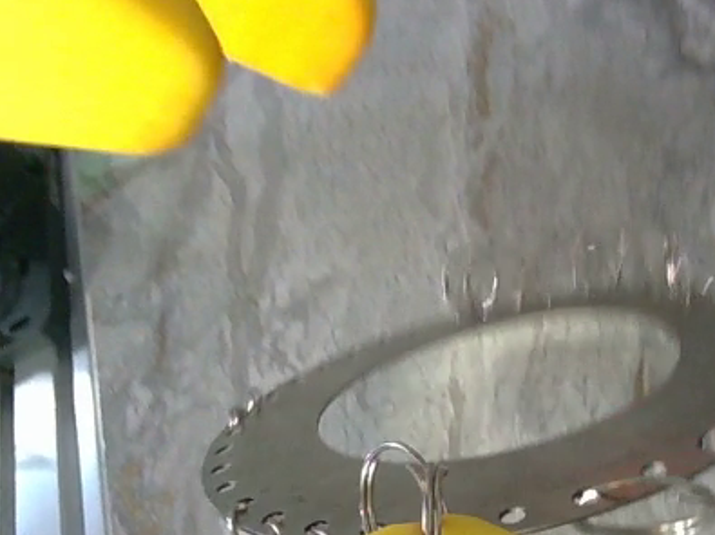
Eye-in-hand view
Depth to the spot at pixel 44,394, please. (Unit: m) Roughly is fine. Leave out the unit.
0.30
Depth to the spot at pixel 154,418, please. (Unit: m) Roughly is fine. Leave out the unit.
0.27
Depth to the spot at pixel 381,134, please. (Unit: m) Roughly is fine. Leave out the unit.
0.30
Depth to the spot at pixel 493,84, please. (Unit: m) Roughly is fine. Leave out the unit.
0.29
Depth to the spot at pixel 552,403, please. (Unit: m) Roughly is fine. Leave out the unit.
0.21
